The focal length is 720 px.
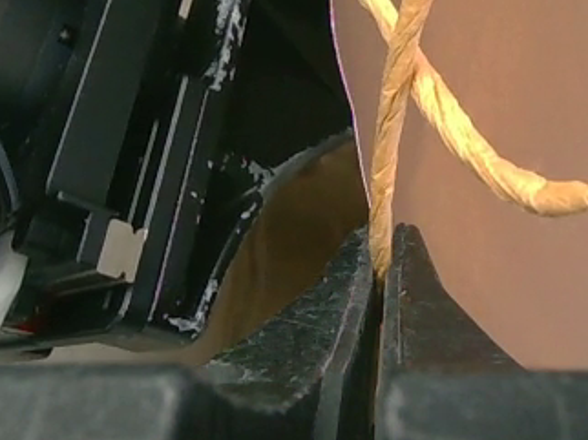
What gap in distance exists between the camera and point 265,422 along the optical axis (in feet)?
0.150

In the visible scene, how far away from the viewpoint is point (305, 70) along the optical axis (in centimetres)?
18.2

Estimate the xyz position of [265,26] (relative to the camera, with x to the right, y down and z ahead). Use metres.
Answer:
(-0.007, -0.046, 0.172)

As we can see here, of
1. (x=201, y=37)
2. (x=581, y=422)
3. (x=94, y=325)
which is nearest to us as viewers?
(x=581, y=422)

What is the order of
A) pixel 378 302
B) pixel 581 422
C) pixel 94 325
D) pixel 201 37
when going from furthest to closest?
pixel 201 37 → pixel 94 325 → pixel 378 302 → pixel 581 422

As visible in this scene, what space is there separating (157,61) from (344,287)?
6.6 centimetres

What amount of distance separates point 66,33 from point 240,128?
4.0 cm

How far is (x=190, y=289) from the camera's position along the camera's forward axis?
137 millimetres

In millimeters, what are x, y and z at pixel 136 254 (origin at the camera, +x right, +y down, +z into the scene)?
(-26, 6, 126)

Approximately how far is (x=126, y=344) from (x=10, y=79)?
5.1cm

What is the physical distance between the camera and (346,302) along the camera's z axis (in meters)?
0.102

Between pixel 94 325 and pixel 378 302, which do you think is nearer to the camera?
pixel 378 302

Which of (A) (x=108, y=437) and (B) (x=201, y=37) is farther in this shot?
(B) (x=201, y=37)

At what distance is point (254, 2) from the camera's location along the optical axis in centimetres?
16.7

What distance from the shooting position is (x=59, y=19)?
0.456ft

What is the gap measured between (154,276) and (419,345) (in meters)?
0.058

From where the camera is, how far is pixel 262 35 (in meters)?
0.173

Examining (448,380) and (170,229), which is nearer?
(448,380)

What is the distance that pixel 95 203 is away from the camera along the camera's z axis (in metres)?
0.125

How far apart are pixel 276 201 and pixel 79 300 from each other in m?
0.133

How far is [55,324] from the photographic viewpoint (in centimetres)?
14.2

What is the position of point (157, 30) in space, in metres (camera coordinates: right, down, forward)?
(-0.027, -0.038, 0.145)

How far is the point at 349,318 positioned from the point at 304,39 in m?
0.103
